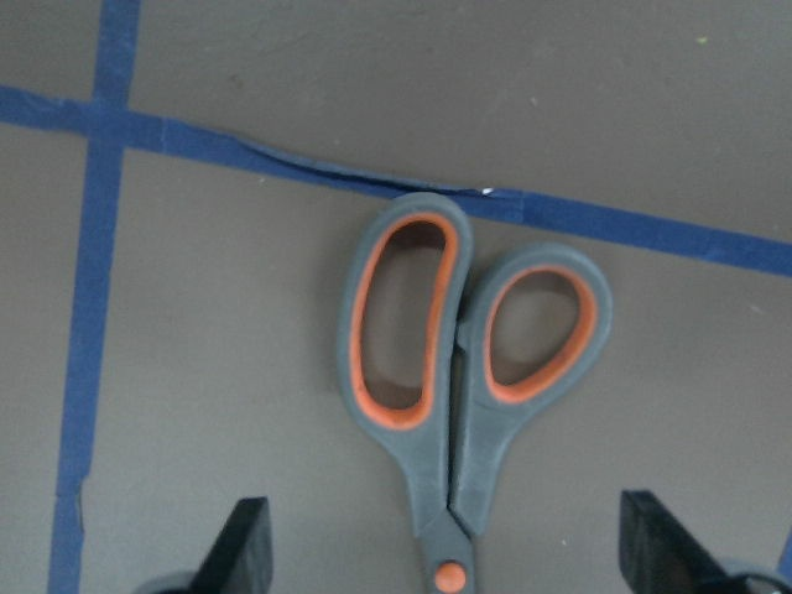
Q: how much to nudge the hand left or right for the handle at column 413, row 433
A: Left 7 mm
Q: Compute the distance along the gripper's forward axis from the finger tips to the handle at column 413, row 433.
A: 18 mm
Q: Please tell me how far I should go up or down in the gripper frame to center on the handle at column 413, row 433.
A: Up 14 mm
